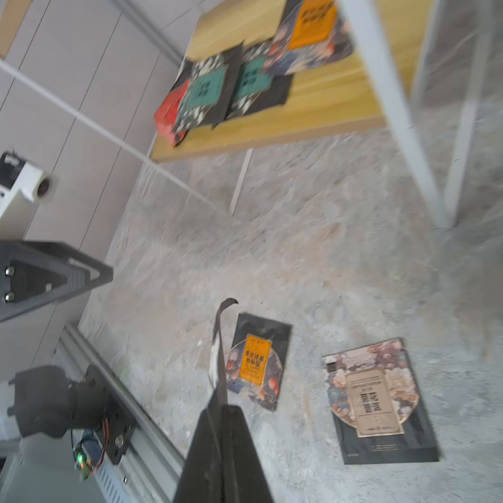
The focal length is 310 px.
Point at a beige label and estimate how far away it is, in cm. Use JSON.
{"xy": [372, 404], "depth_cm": 27.9}
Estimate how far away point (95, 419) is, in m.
0.520
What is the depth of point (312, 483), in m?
0.293
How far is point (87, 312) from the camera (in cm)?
74.7
